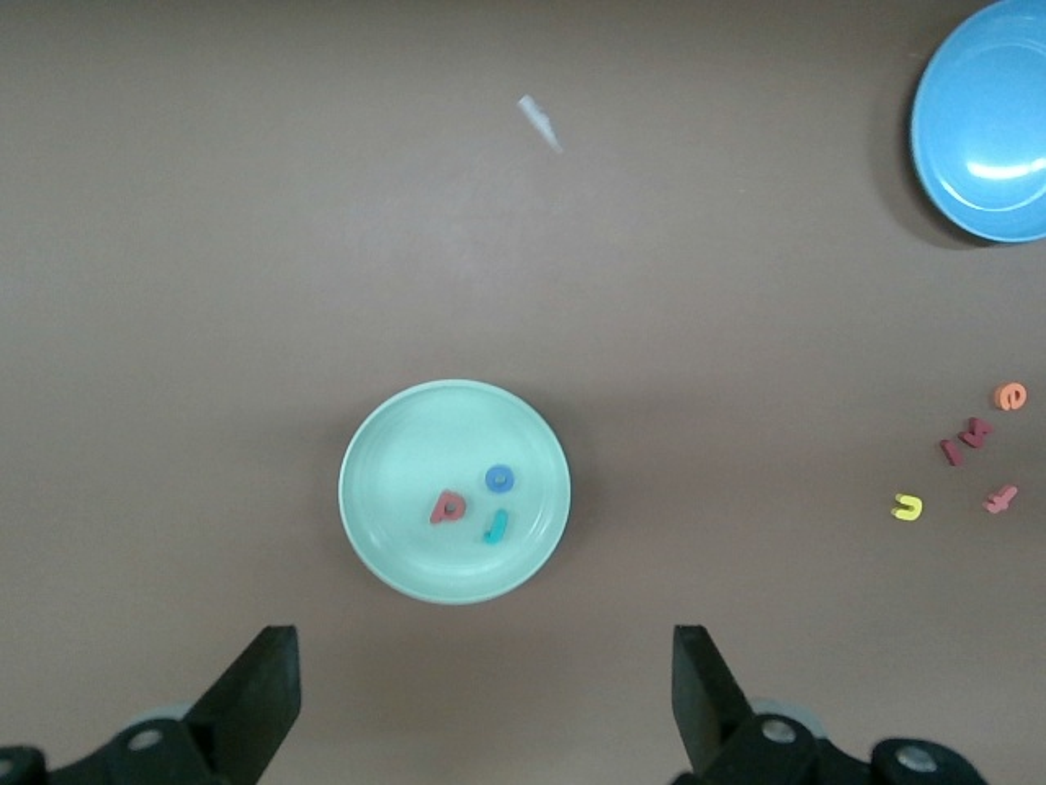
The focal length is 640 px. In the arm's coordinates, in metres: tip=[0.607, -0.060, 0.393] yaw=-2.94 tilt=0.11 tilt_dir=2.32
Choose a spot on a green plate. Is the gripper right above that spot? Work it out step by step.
Green plate: at (433, 440)
Where the gripper would land: (489, 393)
Gap right in the image ~ -0.051 m
Gap up in the image ~ -0.044 m
Image right, in the arm's axes = (cos(yaw), sin(yaw)) = (cos(-2.94), sin(-2.94)) = (-0.980, -0.200)
Image up, in the arm's axes = (-sin(yaw), cos(yaw)) = (0.200, -0.980)
Move = gap right * image right + gap up * image up = -0.051 * (-0.980, -0.200) + (-0.044) * (0.200, -0.980) = (0.041, 0.053) m
Target = tip + move = (0.607, -0.060) + (0.041, 0.053) = (0.648, -0.007) m
Length of the move = sqrt(0.041**2 + 0.053**2) = 0.067 m
Lined up (within 0.02 m)? 0.067 >= 0.02, so no
